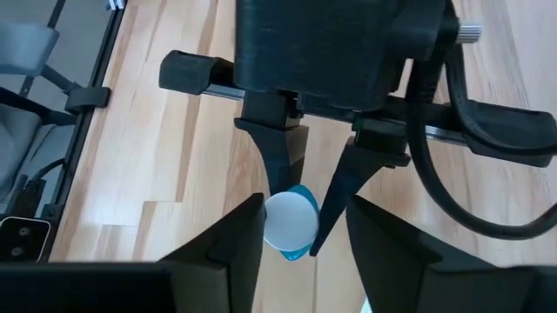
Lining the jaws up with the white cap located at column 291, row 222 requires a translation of 0.006 metres to the left and 0.005 metres down.
